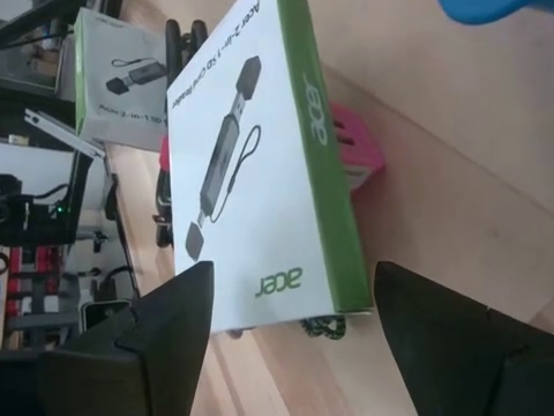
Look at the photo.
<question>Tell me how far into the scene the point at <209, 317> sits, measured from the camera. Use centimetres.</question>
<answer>Approximately 9.8 cm.</answer>
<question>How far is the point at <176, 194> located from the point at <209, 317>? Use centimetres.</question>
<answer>My estimate is 7.5 cm.</answer>
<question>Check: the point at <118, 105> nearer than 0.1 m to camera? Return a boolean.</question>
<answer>False</answer>
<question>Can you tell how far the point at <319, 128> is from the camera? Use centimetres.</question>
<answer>It's about 11.0 cm away.</answer>
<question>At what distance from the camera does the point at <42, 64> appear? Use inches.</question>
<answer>151.9 in from the camera.</answer>
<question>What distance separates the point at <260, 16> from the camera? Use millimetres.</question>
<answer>Looks like 127 mm.</answer>
